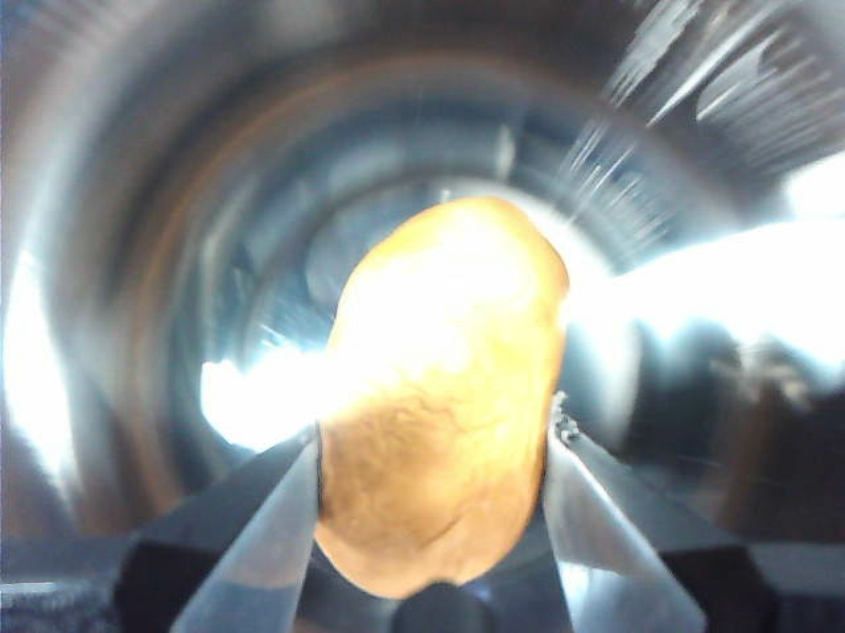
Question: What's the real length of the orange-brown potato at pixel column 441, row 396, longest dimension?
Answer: Somewhere around 81 millimetres.

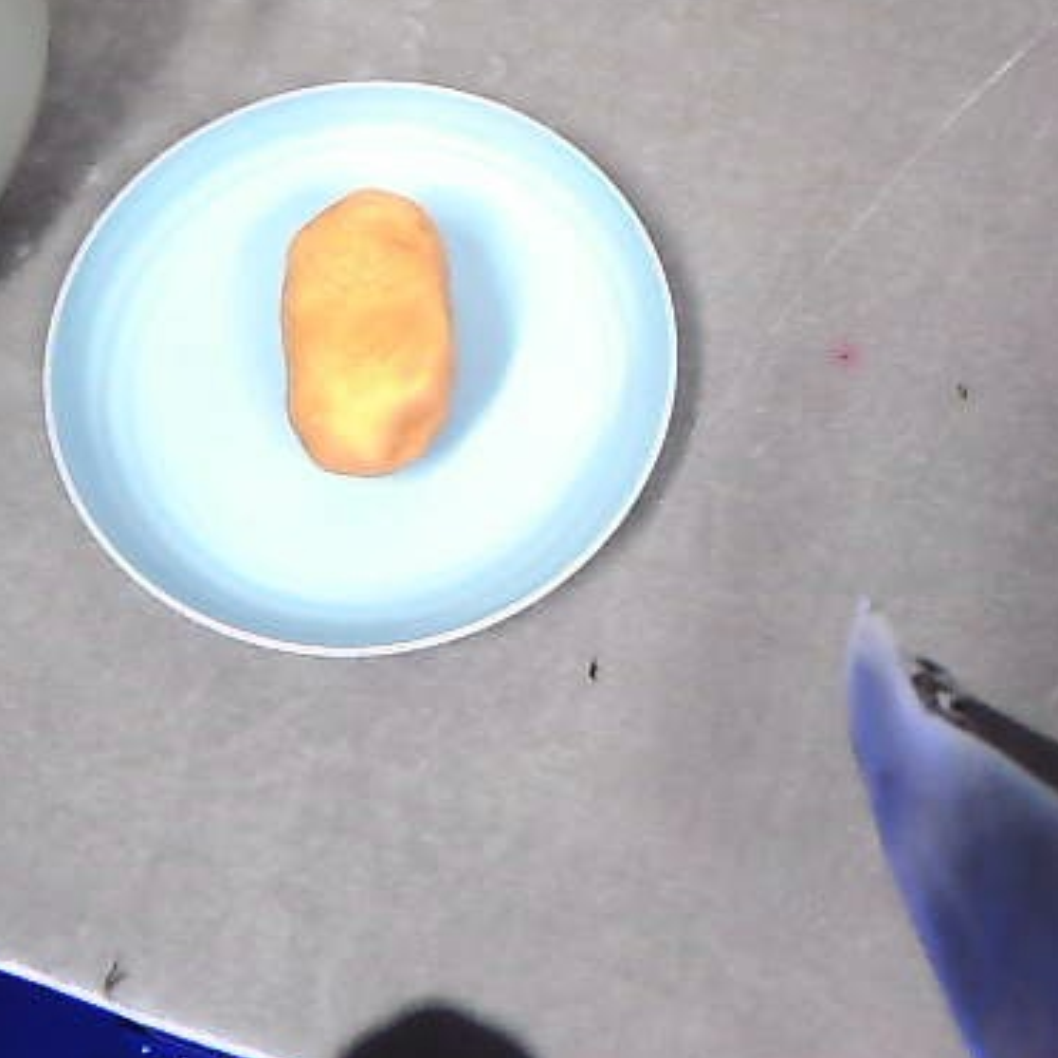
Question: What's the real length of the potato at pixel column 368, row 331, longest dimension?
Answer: Somewhere around 88 millimetres.

